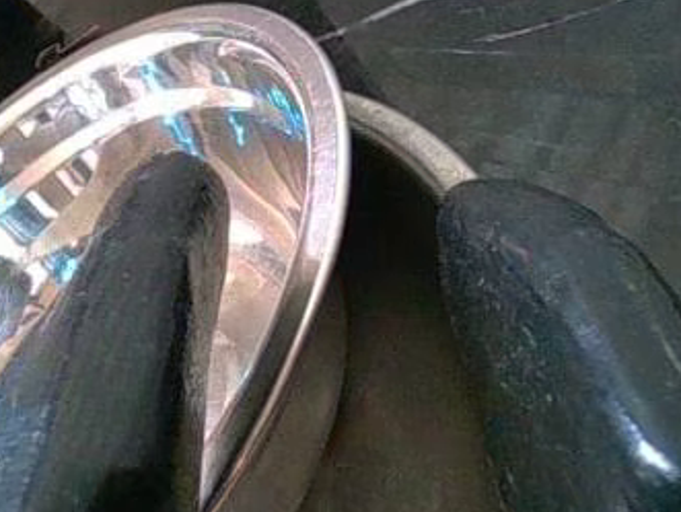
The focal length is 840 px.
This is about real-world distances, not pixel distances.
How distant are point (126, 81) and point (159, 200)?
122 mm

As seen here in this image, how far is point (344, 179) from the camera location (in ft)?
0.396

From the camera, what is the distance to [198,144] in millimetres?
180

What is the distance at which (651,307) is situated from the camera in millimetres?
69

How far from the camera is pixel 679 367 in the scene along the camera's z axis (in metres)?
0.065

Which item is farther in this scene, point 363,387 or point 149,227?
point 363,387

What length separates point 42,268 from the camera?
199 mm

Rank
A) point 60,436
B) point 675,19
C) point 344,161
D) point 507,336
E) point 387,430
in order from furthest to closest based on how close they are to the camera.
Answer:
point 675,19 → point 387,430 → point 344,161 → point 507,336 → point 60,436

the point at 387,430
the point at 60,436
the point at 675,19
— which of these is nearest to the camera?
the point at 60,436

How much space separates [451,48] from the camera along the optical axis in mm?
207

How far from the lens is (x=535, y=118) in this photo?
0.587 ft

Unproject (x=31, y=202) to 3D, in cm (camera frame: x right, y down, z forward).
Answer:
(-8.1, -1.4, 20.9)

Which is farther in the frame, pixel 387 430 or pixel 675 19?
pixel 675 19

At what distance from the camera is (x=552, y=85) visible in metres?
0.182

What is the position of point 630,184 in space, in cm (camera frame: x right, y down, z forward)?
(5.2, -1.4, 15.8)

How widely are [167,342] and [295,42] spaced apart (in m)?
0.104

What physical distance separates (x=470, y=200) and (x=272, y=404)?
35 mm

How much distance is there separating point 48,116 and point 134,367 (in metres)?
0.167

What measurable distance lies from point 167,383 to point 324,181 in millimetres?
63

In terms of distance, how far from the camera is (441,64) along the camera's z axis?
20.5 centimetres

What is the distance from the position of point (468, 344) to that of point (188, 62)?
108 mm

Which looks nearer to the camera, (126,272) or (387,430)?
(126,272)

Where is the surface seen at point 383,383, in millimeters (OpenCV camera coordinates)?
(7, 22, 152)
